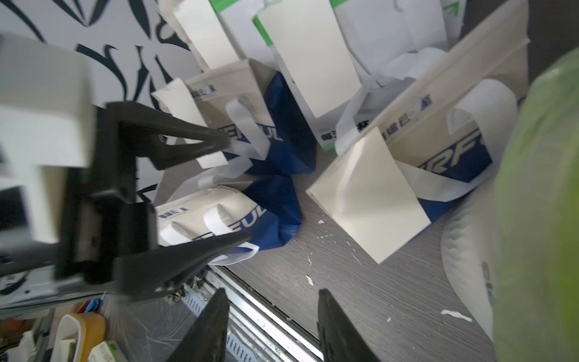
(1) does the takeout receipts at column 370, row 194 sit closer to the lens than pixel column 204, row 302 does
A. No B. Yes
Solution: B. Yes
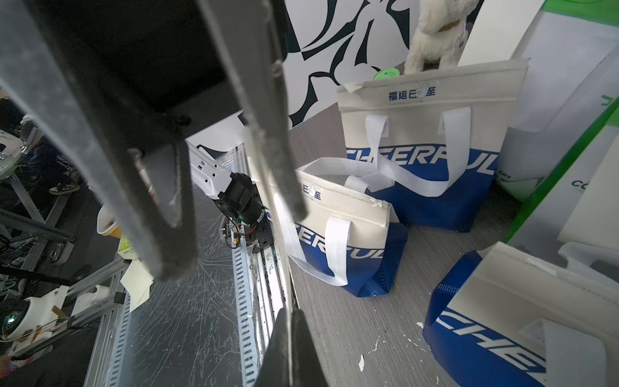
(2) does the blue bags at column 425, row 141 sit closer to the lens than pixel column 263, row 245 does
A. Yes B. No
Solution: A. Yes
